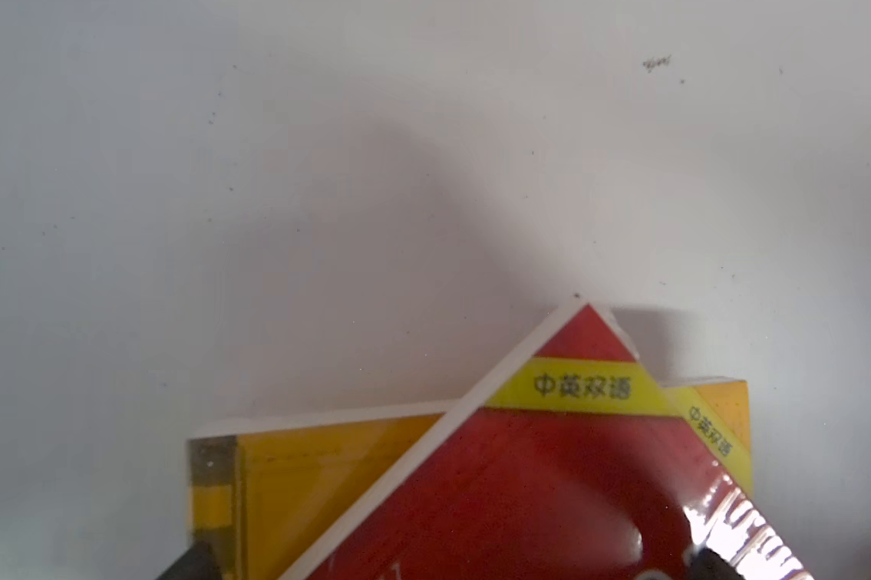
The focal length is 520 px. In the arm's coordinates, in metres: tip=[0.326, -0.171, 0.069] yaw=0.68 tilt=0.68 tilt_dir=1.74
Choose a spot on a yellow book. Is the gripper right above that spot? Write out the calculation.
Yellow book: pixel (312, 483)
Spot straight below the gripper: (439, 553)
Error right in the image ≈ -0.022 m
Error up in the image ≈ 0.010 m
Image right, in the arm's axes = (cos(yaw), sin(yaw)) = (cos(0.68), sin(0.68)) = (0.778, 0.629)
Image up, in the arm's axes = (-sin(yaw), cos(yaw)) = (-0.629, 0.778)
Move = error right · image right + error up · image up = -0.022 · (0.778, 0.629) + 0.010 · (-0.629, 0.778) = (-0.023, -0.006) m
Goal = tip + move = (0.326, -0.171) + (-0.023, -0.006) = (0.303, -0.177) m
Distance to move = √((-0.023)² + (-0.006)²) = 0.024 m
Lined up (within 0.02 m)? 0.024 ≥ 0.02, so no
